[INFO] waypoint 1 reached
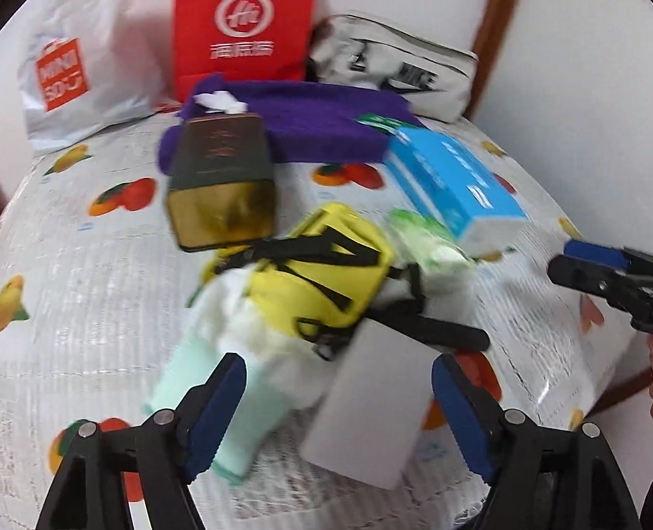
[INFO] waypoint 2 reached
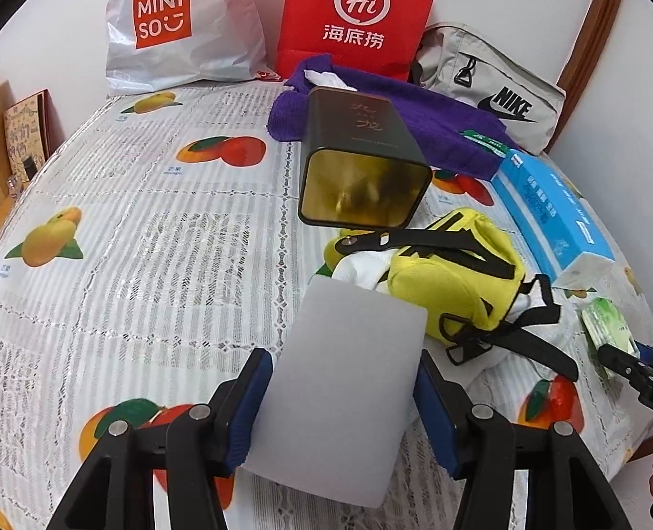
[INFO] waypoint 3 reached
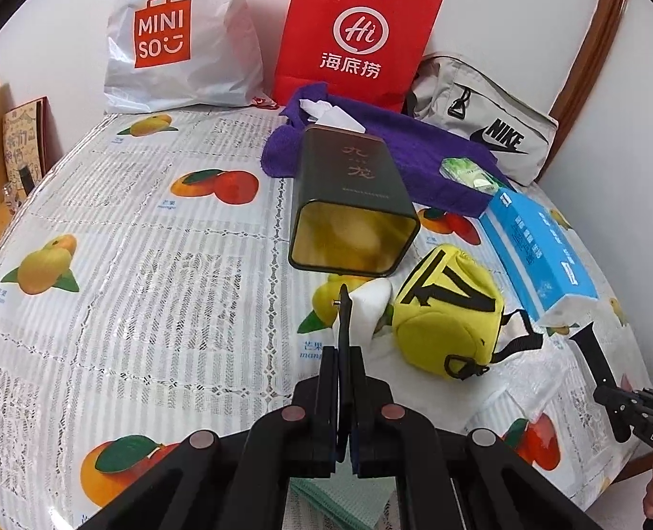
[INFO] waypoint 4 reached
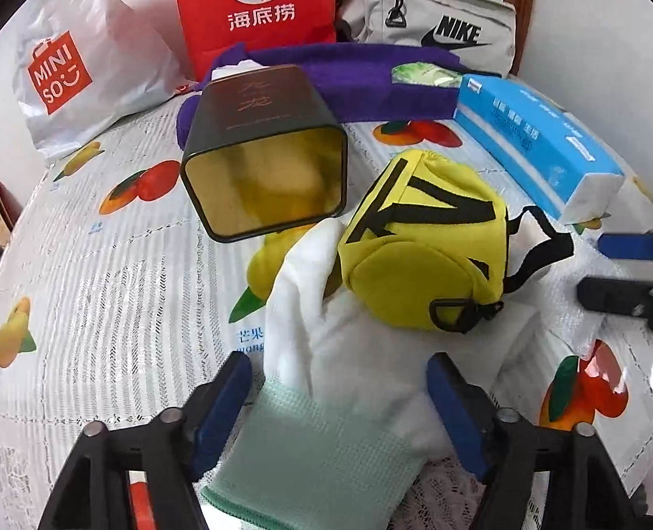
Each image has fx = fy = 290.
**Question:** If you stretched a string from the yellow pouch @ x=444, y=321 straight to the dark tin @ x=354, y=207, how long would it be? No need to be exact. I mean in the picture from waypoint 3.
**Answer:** Approximately 9 centimeters.

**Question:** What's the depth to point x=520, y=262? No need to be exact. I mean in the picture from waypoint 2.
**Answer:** I'd estimate 17 centimeters.

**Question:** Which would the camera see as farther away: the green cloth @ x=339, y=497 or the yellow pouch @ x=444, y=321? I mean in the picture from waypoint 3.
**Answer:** That would be the yellow pouch.

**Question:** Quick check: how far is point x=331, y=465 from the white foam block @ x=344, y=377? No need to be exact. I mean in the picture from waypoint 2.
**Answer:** I get 3 centimeters.

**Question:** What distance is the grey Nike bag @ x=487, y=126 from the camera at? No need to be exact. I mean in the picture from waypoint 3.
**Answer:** 43 centimeters.

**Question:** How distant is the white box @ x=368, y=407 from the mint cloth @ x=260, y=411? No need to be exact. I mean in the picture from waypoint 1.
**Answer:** About 6 centimeters, straight-line.

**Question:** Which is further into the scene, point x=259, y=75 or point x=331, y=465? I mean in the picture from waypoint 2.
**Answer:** Point x=259, y=75.

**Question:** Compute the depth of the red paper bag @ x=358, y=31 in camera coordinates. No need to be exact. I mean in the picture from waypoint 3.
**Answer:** Somewhere near 34 centimeters.

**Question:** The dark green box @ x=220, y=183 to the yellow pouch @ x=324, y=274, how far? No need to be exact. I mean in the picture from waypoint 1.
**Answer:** Just about 9 centimeters.

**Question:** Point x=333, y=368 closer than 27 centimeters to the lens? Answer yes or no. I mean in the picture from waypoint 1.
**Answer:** yes

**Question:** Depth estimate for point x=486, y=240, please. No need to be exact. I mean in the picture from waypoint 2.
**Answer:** That's 19 centimeters.

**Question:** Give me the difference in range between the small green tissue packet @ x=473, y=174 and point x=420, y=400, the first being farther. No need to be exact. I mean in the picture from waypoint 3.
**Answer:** About 18 centimeters further away.

